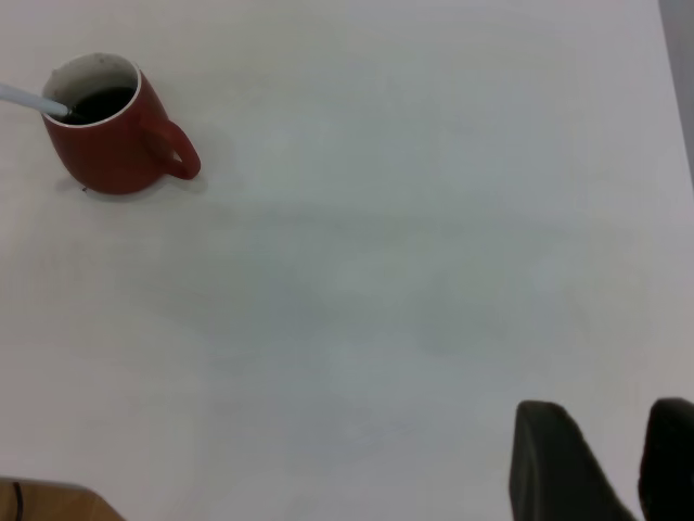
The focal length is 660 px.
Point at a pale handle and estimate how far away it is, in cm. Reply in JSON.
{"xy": [17, 97], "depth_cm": 48.9}
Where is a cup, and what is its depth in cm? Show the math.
Pixel: (119, 154)
Opposite edges: (64, 165), (158, 99)
Span in the image = √((158 − 64)² + (165 − 99)²) = 115 px
Physical span ≈ 9.1 cm
Distance = focal length × physical span / span in the image = 660 × 9.1 / 115 = 52.2 cm
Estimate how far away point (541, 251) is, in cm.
54.2
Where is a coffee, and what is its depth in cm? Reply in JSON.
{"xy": [100, 105], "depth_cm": 54.4}
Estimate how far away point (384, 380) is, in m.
0.489
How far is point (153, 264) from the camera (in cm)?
54.0
